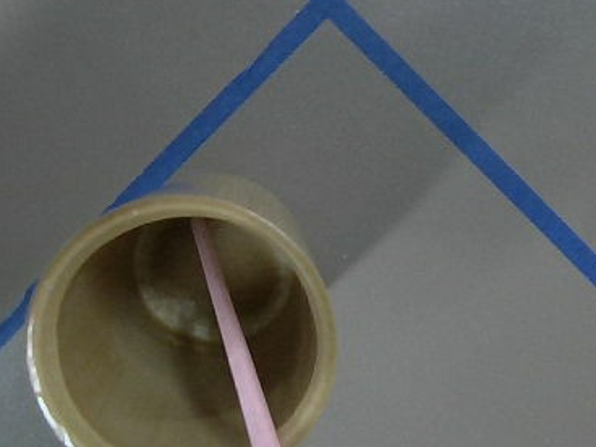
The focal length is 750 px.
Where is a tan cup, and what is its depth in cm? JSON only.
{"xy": [127, 358], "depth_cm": 26.3}
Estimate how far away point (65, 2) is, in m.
0.31
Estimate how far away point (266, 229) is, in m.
0.20
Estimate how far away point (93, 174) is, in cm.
32.2
